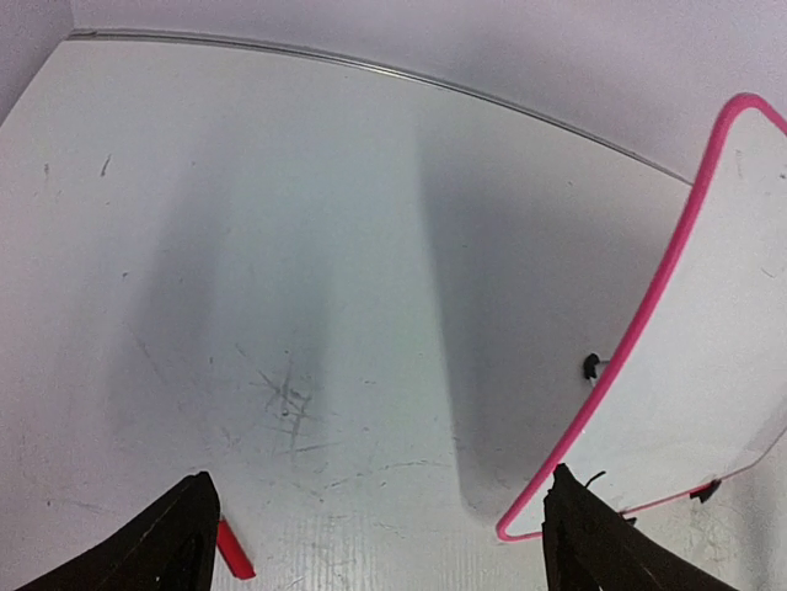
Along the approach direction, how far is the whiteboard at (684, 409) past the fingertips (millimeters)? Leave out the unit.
93
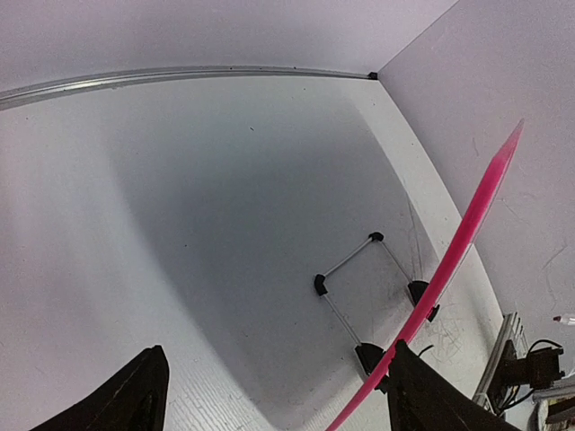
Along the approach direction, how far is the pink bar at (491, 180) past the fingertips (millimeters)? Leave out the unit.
21
